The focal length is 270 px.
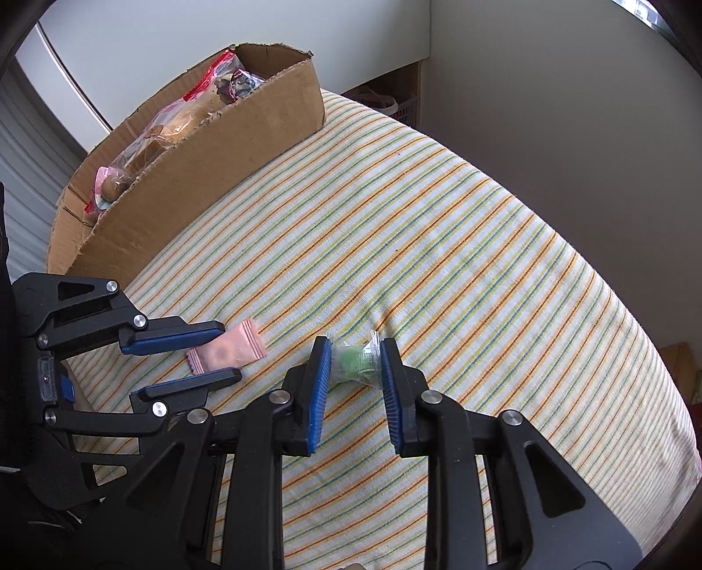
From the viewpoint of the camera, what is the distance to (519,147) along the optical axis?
0.458 m

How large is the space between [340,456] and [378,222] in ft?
0.389

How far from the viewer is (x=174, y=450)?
0.049m

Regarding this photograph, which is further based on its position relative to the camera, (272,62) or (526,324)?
(272,62)

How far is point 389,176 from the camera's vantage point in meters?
0.153

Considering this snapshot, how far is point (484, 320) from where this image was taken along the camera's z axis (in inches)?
4.57

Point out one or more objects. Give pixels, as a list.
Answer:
- clear-wrapped green candy [354, 360]

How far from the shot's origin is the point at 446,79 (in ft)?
1.538

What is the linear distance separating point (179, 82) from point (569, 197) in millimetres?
695

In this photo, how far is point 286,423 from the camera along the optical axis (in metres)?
0.067

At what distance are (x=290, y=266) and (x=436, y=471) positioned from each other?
0.117 m

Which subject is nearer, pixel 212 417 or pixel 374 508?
pixel 212 417

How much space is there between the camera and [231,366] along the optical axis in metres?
0.122

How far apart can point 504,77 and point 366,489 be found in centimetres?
62.8

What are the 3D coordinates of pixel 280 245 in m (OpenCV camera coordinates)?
(-0.039, -0.018, 0.146)

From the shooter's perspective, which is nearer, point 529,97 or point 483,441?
point 483,441

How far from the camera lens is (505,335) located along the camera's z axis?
11.2 cm

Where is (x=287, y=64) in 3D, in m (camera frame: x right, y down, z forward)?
(-0.049, -0.164, 0.156)
